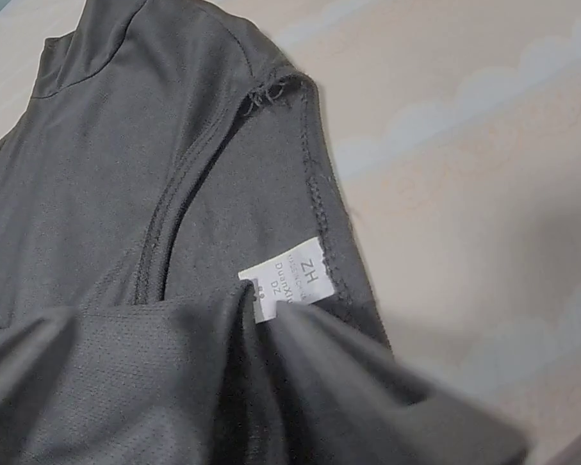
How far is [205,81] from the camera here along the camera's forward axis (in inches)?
5.77

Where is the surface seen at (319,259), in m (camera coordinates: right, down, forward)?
(0.010, 0.009, 0.115)

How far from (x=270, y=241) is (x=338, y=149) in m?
0.042

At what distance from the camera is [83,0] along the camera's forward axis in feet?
1.014

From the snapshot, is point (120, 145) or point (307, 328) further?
point (120, 145)

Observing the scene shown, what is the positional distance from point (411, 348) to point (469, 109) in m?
0.079

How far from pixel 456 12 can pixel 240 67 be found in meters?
0.100

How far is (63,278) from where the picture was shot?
0.480 feet

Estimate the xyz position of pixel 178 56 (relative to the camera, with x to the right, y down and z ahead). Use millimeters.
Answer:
(-58, -97, 160)

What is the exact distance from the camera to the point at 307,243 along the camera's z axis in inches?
4.63

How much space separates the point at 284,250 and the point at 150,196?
6.9 centimetres

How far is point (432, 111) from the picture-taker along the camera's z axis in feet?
0.386

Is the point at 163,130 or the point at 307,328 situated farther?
the point at 163,130

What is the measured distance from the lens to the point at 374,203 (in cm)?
11.6

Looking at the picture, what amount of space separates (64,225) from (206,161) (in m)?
0.096

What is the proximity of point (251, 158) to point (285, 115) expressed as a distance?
23 mm

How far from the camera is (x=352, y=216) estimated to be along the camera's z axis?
0.386 ft

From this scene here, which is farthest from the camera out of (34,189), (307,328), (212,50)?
(34,189)

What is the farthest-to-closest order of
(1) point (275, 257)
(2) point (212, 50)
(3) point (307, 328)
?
(2) point (212, 50)
(1) point (275, 257)
(3) point (307, 328)

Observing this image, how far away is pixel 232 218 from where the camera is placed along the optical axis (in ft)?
0.428

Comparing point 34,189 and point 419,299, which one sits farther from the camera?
point 34,189

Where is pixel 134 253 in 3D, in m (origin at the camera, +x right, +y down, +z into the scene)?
(-0.067, 0.012, 0.137)

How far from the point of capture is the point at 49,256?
0.155m
